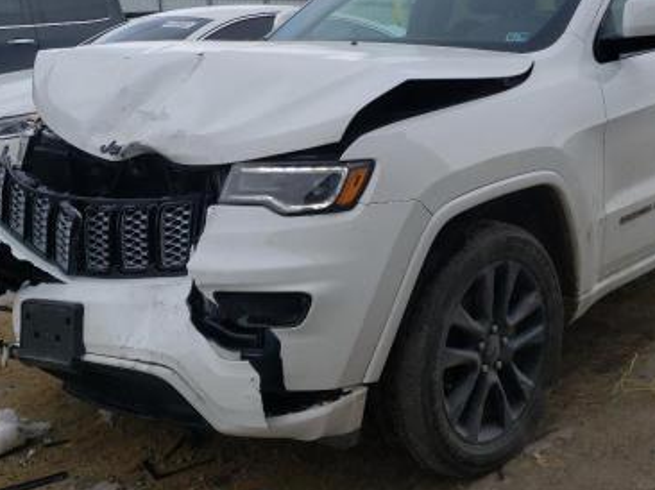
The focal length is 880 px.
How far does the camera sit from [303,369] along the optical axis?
95.2 inches

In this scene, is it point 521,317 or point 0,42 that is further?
point 0,42

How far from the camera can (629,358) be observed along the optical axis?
390 cm

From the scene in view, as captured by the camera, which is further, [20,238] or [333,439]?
[20,238]

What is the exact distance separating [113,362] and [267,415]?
0.48 meters

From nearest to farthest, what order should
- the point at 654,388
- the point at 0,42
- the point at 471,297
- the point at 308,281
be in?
the point at 308,281, the point at 471,297, the point at 654,388, the point at 0,42

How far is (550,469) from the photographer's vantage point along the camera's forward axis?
3026 millimetres

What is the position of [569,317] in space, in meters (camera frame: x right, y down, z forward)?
(0.92, 0.27, 3.30)

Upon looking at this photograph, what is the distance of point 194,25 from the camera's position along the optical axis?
6934mm

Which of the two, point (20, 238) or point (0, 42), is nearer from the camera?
point (20, 238)

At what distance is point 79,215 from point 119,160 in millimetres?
242

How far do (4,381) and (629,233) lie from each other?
2710 mm

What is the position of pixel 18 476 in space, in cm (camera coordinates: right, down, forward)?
(-107, 80, 320)

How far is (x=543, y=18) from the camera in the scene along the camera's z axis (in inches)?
128

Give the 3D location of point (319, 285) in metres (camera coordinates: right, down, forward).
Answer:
(-0.02, 0.11, 2.35)

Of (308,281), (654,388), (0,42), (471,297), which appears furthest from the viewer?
(0,42)

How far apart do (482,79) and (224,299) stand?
3.51 feet

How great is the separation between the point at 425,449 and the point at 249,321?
2.42 feet

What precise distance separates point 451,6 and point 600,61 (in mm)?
711

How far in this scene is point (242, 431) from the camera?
98.1 inches

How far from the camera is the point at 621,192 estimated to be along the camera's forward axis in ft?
10.8

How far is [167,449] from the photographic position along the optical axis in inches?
130

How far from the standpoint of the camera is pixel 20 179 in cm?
315
